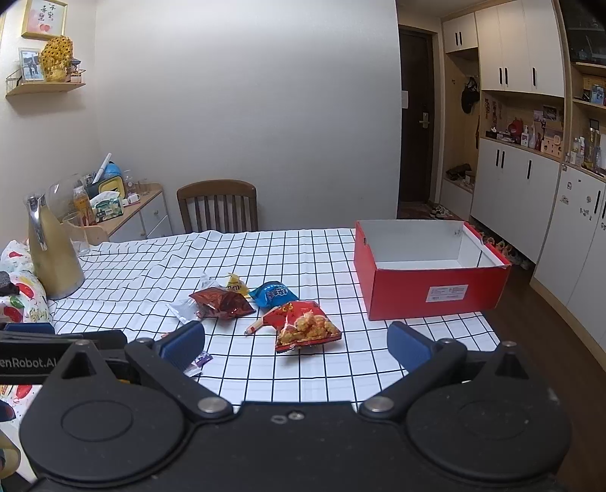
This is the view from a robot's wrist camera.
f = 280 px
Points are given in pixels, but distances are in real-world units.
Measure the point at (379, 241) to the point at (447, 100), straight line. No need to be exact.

Somewhere around 283 centimetres.

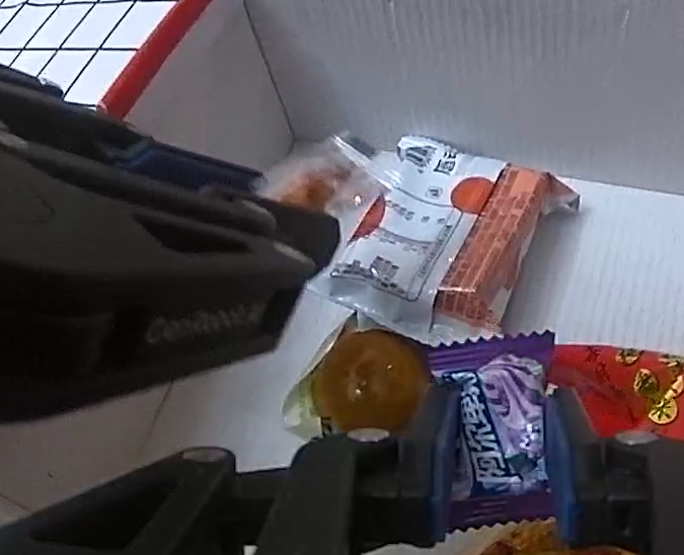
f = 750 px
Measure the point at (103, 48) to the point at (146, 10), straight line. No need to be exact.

Somewhere around 4 centimetres.

